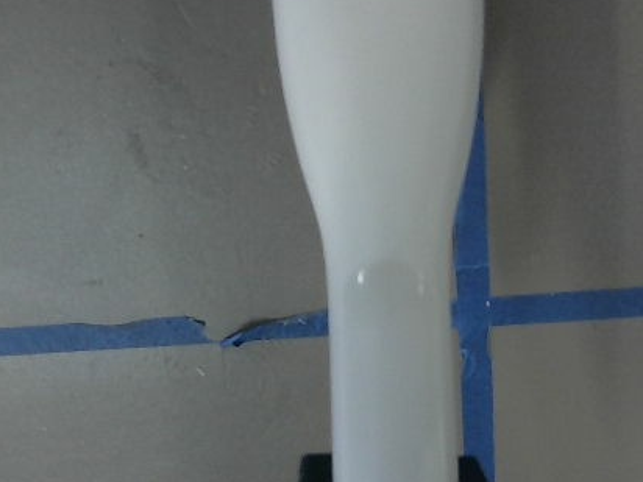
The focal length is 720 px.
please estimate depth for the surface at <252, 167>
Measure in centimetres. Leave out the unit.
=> 20.8
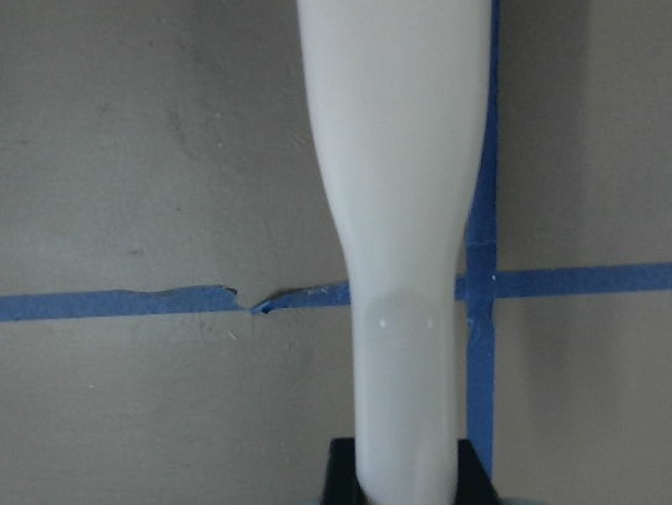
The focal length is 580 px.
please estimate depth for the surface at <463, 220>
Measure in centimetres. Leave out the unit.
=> 13.7
